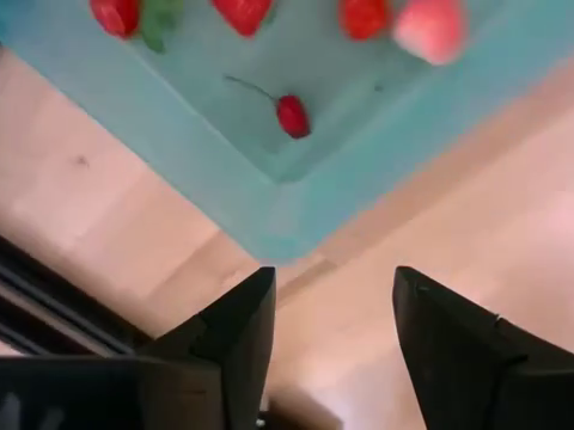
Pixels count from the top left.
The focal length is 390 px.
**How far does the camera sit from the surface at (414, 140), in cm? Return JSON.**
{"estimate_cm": 22.7}

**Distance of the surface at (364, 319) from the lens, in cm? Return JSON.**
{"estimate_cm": 30.0}

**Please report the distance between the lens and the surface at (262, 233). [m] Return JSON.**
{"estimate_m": 0.266}

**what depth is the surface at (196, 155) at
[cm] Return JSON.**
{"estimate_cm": 24.0}

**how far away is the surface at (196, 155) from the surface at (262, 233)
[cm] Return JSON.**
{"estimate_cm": 6.7}

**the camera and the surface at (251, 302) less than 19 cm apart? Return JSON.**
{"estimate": true}

